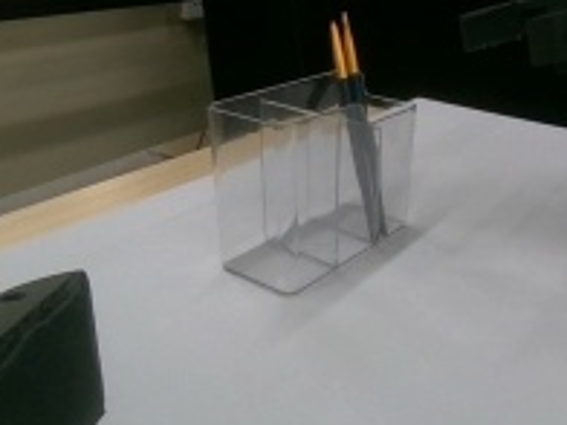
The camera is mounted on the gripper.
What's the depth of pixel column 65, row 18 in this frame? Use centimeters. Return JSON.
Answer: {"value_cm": 166.8}
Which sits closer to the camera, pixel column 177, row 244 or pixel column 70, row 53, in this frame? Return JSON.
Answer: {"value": "pixel column 177, row 244"}
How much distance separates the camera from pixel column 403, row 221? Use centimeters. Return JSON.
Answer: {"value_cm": 43.0}
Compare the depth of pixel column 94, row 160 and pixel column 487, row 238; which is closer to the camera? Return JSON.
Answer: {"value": "pixel column 487, row 238"}
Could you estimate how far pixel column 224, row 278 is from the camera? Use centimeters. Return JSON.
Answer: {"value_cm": 37.6}
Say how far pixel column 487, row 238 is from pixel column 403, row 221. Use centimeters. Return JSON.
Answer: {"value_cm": 5.8}
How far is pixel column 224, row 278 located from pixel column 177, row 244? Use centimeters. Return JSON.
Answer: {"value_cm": 5.7}
